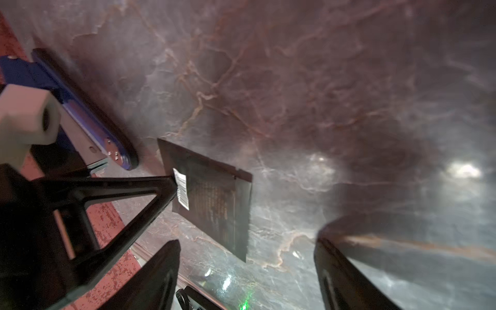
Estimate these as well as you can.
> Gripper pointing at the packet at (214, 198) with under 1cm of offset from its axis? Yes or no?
No
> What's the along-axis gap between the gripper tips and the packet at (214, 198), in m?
0.045
